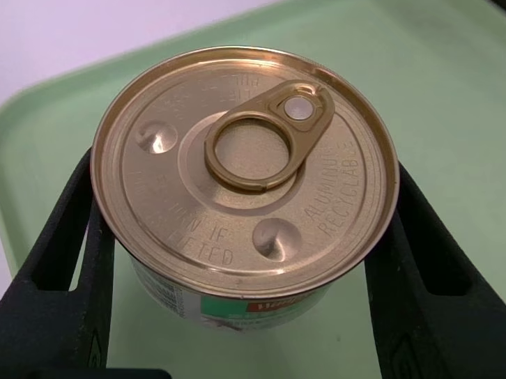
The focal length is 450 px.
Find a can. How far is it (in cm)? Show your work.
Position in the image: (247, 169)
Endpoints: (125, 247), (372, 108)
Span in pixels = √((372 - 125)² + (247 - 108)²) = 283 px
True span ≈ 6.5 cm
Depth = focal length · true span / span in pixels = 450 · 6.5 / 283 = 10.3 cm
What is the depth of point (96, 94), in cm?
22.4
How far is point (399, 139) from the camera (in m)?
0.21
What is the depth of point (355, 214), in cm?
9.3
